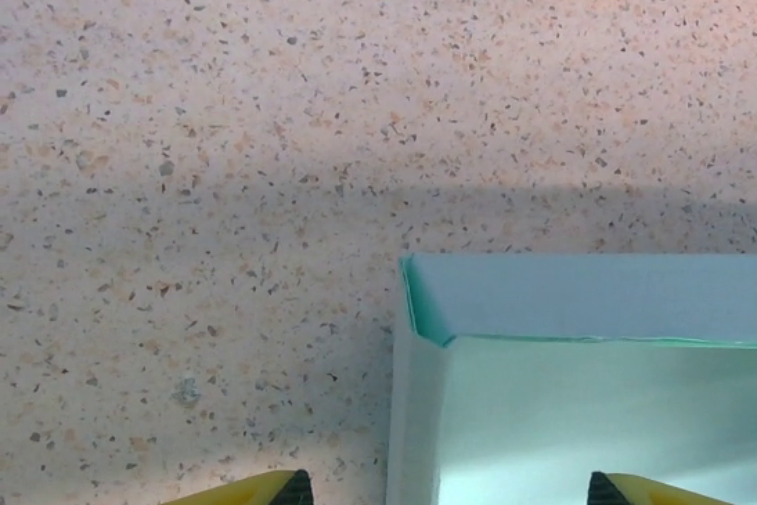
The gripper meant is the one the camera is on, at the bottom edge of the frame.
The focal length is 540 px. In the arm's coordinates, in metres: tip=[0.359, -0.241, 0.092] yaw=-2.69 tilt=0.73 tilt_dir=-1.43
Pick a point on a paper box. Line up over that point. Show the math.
Paper box: pixel (515, 430)
Spot straight below the gripper: (384, 464)
Error right in the picture ≈ 0.037 m
Error up in the picture ≈ 0.011 m
Picture right, in the arm's axes = (cos(yaw), sin(yaw)) = (cos(-2.69), sin(-2.69)) = (-0.900, -0.436)
Picture up, in the arm's axes = (-sin(yaw), cos(yaw)) = (0.436, -0.900)
Move = error right · picture right + error up · picture up = 0.037 · (-0.900, -0.436) + 0.011 · (0.436, -0.900) = (-0.029, -0.026) m
Goal = tip + move = (0.359, -0.241) + (-0.029, -0.026) = (0.330, -0.267) m
Length of the move = √((-0.029)² + (-0.026)²) = 0.039 m
Lined up already (within 0.02 m)? 0.039 ≥ 0.02, so no
